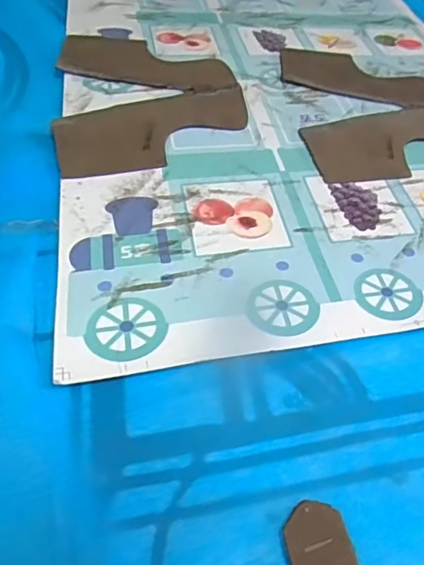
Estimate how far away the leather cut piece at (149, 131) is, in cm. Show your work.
Opposite edges: (56, 152), (248, 116)
Real size: about 14.5 cm
Size in pixels = sqrt((248 - 56)^2 + (152 - 116)^2) = 195 px
Focal length: about 520 px
Depth = focal length * real size / size in pixels = 520 * 14.5 / 195 = 38.7 cm
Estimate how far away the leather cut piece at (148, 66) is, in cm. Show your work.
Opposite edges: (59, 55), (238, 82)
Real size: about 15.7 cm
Size in pixels = sqrt((238 - 59)^2 + (82 - 55)^2) = 181 px
Depth = focal length * real size / size in pixels = 520 * 15.7 / 181 = 45.1 cm
